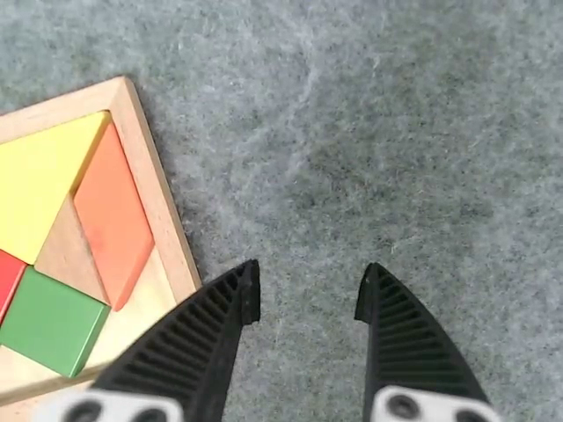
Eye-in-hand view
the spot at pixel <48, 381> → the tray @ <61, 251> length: 6 cm
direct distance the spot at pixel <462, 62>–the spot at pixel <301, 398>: 16 cm
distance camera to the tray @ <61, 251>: 17 cm
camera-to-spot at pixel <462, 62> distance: 16 cm
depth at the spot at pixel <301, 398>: 18 cm
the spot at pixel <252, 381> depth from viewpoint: 18 cm
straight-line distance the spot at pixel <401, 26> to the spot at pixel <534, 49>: 5 cm
